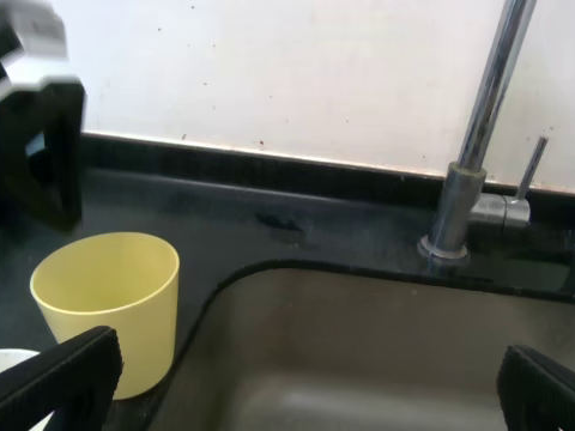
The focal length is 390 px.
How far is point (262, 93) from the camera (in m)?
0.469
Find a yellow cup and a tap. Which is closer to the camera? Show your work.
Yellow cup: at (104, 281), depth: about 25.8 cm
Tap: at (467, 205), depth: about 38.7 cm
Compare the depths: 25.8 < 38.7
Answer: yellow cup
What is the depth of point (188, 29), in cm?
44.2
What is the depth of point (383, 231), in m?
0.450
